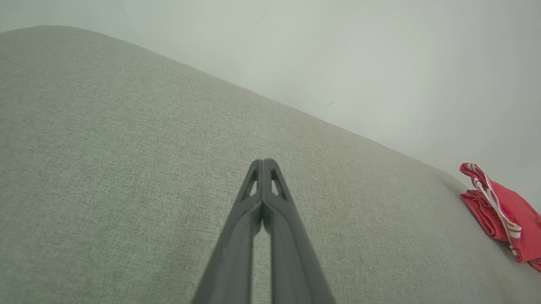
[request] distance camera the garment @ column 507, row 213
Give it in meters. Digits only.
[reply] 0.406
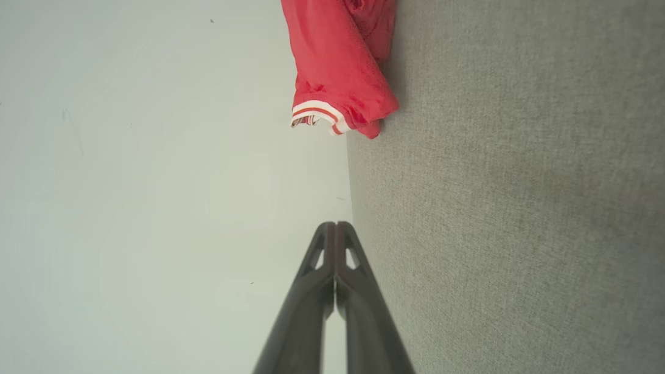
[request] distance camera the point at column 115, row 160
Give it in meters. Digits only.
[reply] 0.532
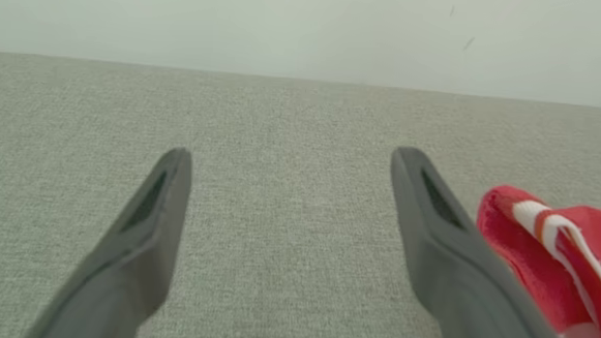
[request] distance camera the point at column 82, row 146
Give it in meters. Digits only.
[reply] 0.282
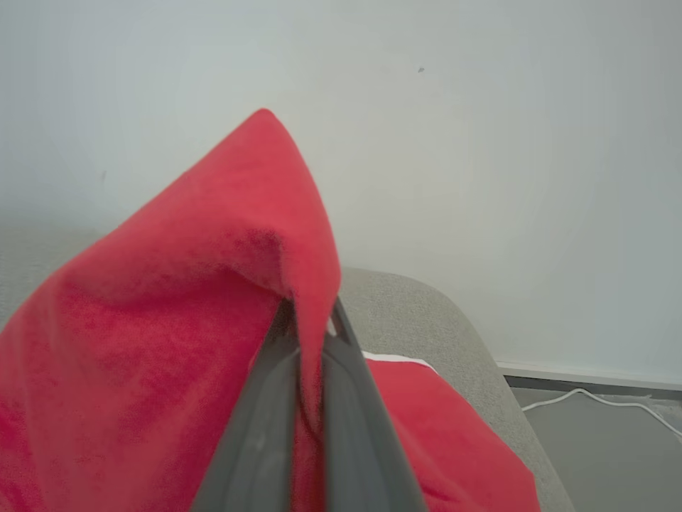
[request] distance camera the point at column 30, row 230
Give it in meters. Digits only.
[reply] 0.237
